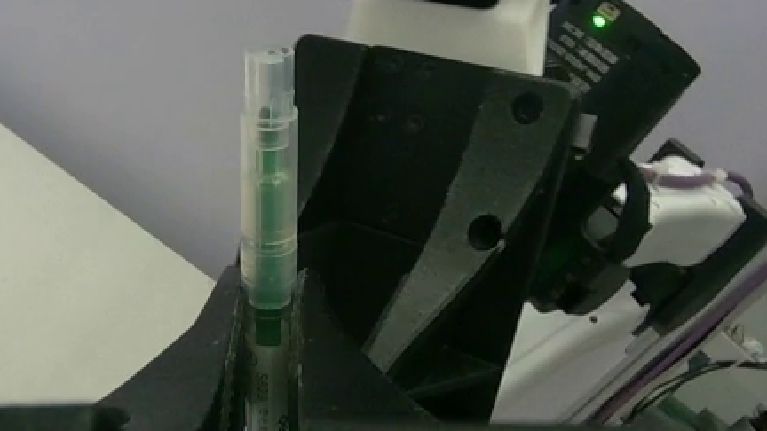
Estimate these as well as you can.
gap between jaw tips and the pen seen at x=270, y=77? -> 57mm
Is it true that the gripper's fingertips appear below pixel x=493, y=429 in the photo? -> no
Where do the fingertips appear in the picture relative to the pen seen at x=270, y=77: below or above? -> below
